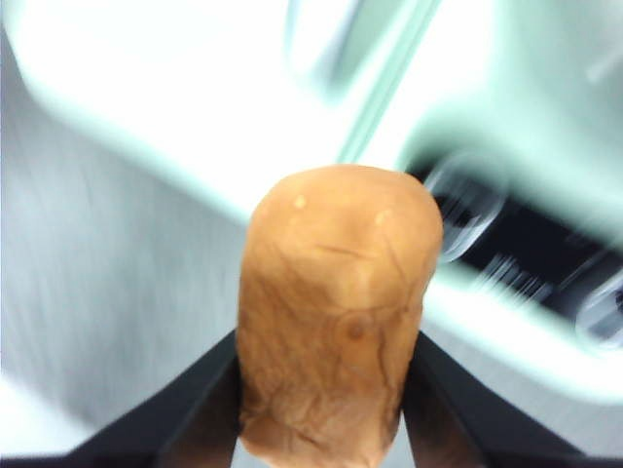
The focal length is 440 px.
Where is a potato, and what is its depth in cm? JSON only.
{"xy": [337, 308], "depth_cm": 8.8}
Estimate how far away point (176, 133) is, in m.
0.193
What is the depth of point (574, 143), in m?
0.188
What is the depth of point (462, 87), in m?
0.198
